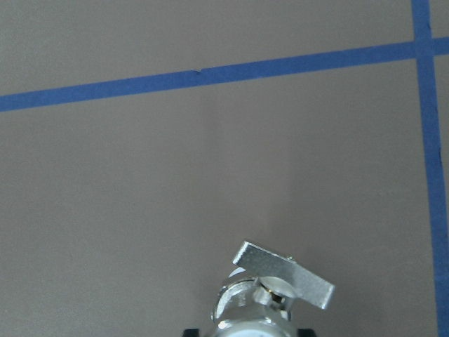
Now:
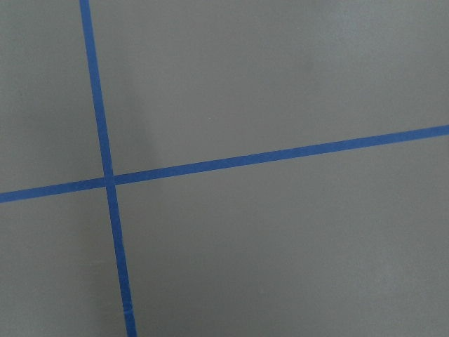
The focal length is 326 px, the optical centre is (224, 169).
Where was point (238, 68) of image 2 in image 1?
out of view
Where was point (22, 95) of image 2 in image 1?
out of view
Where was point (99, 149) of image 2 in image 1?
out of view
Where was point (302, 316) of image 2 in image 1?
out of view
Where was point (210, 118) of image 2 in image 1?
out of view
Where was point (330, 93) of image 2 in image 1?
out of view
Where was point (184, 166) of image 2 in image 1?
out of view
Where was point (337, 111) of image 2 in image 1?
out of view
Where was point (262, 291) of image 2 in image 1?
out of view
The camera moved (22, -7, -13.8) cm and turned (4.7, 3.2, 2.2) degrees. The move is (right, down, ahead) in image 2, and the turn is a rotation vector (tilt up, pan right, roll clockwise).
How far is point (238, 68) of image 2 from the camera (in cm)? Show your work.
In image 1: out of view, so can't triangulate
Estimated depth ≈ 34.2 cm
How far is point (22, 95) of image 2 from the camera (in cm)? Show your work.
In image 1: out of view, so can't triangulate
Estimated depth ≈ 34.4 cm
